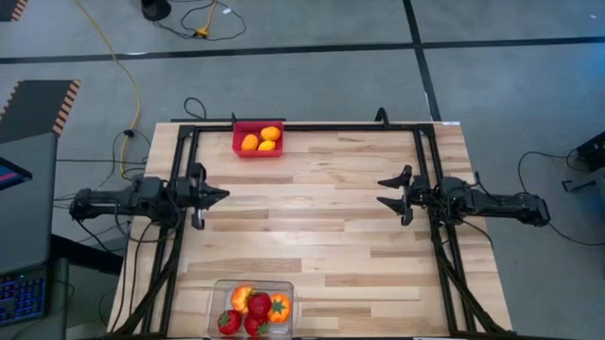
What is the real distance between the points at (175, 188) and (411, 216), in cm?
65.3
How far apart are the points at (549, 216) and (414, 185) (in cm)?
43.6
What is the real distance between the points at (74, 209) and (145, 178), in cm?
30.7
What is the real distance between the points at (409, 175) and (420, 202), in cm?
8.8
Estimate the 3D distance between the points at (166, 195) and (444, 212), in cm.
80.9
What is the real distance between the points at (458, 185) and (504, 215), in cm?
25.6
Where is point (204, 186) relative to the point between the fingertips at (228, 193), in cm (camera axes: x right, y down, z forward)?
-6.1, -2.0, -1.6
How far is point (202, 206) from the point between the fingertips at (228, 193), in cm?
7.7
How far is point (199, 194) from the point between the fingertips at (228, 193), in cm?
7.9
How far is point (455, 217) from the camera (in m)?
0.908
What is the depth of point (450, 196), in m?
0.793
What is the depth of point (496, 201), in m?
0.857
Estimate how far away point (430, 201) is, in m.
0.862
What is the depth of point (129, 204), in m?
0.810
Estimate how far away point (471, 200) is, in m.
0.853
